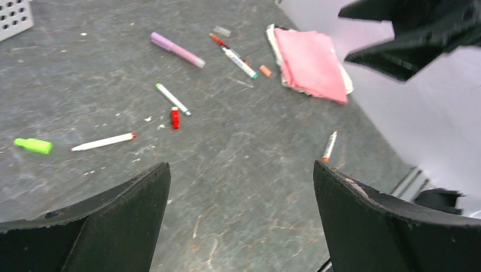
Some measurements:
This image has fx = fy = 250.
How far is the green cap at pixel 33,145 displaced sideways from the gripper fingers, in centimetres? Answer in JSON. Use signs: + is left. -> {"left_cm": 26.3}
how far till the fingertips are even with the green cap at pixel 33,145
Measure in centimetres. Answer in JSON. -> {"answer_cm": 10.7}
